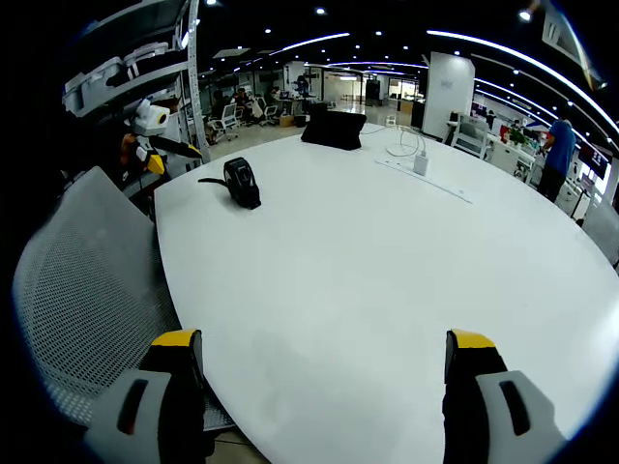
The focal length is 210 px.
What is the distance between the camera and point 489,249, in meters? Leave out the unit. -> 0.272
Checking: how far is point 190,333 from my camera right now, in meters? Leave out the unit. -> 0.087
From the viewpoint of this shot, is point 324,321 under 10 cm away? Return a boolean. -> False
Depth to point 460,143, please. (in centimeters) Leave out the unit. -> 212.4
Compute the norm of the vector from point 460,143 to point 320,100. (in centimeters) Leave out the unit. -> 417.9
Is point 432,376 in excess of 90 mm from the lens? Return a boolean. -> True
